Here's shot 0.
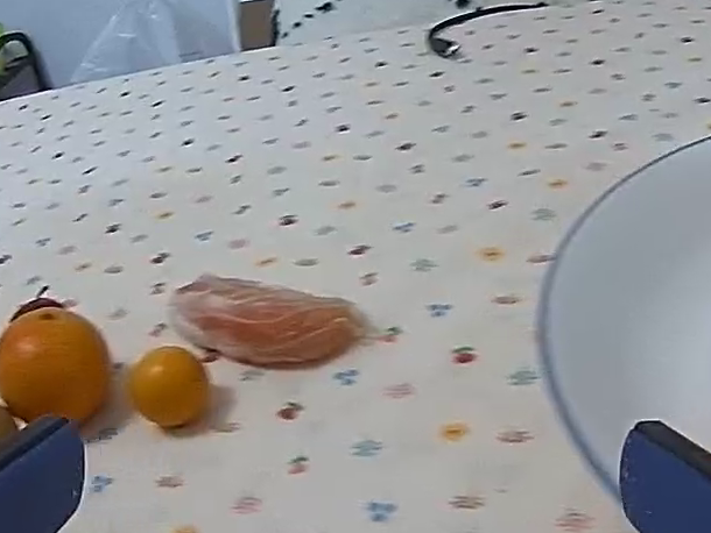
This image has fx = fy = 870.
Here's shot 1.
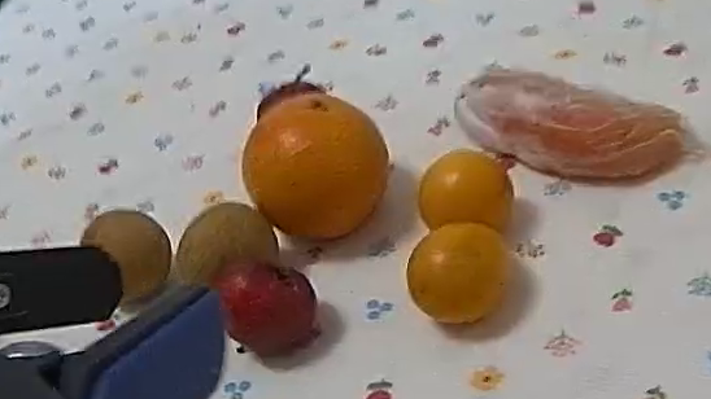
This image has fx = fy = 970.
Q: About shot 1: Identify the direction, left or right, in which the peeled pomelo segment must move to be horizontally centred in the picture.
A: Left
